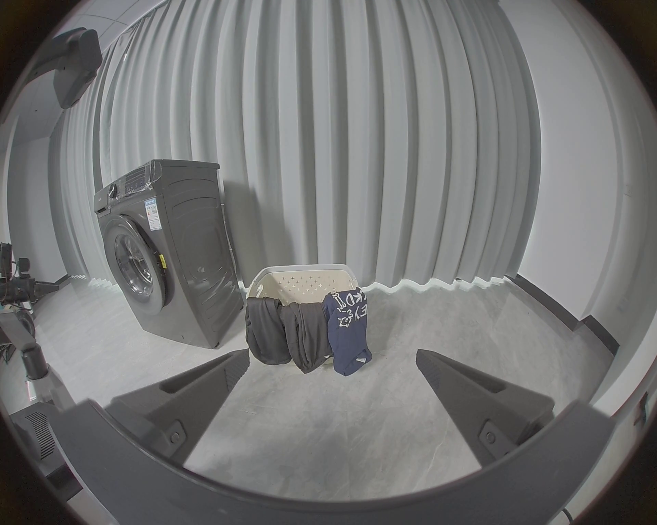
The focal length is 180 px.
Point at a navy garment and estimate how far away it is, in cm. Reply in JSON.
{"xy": [345, 309], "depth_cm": 50.6}
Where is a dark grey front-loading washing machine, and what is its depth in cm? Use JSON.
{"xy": [165, 236], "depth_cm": 47.7}
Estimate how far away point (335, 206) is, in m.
0.962
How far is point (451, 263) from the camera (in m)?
1.107
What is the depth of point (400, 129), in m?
0.787
